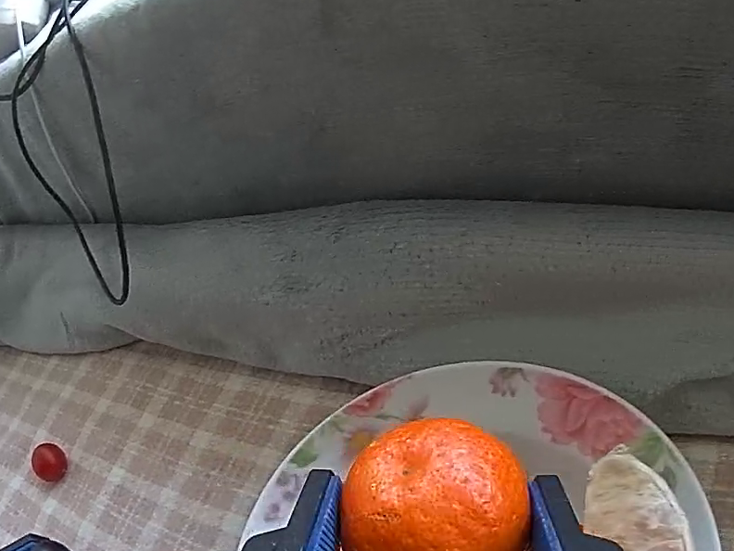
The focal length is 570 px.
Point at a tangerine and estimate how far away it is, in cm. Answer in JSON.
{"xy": [436, 513], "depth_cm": 10.1}
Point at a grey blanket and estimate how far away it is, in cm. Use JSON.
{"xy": [621, 48], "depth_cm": 15.9}
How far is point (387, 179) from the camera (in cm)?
24.1
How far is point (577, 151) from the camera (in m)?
0.199
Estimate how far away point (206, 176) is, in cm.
27.4
